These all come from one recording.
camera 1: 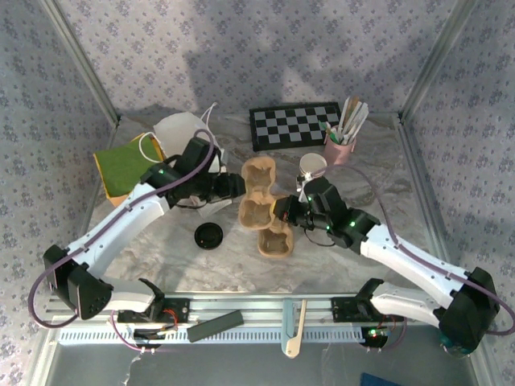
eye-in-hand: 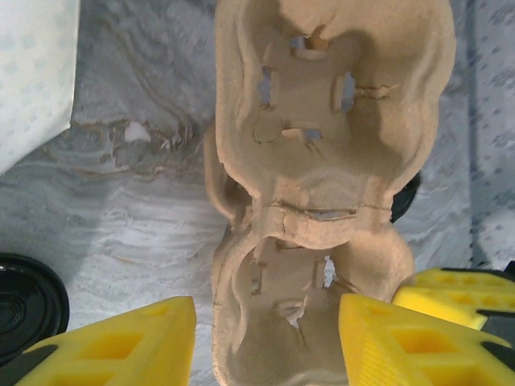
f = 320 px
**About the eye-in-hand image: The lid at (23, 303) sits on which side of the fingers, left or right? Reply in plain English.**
The side of the gripper that the lid at (23, 303) is on is the left.

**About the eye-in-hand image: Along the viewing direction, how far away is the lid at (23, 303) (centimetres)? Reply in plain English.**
The lid at (23, 303) appears at a camera distance of 22.8 cm.

